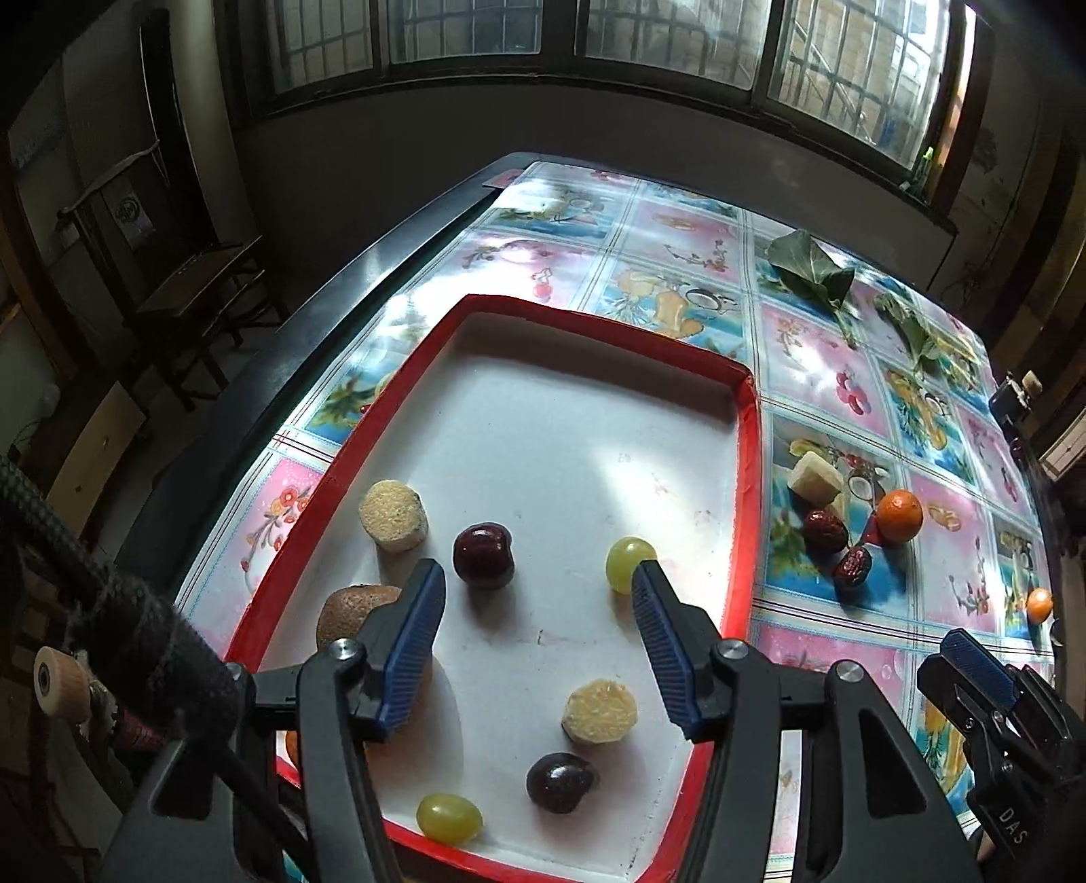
**Question:** After a quarter turn to the left, which edge would the brown fruit located at (823, 532) be closer to, the bottom or top?
**Answer:** top

**Question:** Scanning the photo from left to right, which object comes up first: the brown fruit located at (823, 532) or the green grape located at (628, 553)?
**Answer:** the green grape

